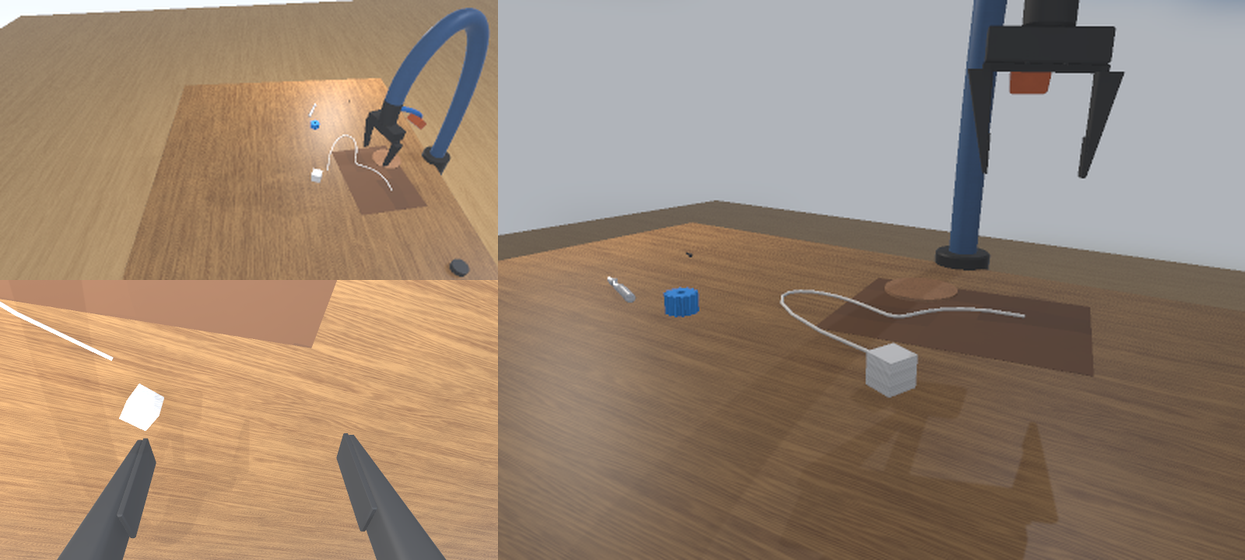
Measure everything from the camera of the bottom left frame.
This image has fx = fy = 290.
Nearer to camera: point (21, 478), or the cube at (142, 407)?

cube at (142, 407)

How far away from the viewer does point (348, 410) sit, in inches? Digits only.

14.4

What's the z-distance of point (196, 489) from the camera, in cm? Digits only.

47.6

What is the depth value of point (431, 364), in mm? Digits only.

322

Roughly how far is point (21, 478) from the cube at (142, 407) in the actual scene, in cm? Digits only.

28.7

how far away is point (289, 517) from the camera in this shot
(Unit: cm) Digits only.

55.3

